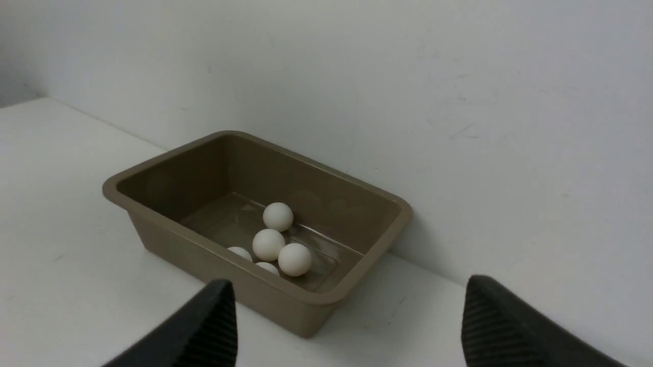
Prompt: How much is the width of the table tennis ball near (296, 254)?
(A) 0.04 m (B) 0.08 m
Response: (A) 0.04 m

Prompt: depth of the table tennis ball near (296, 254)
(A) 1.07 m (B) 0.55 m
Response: (B) 0.55 m

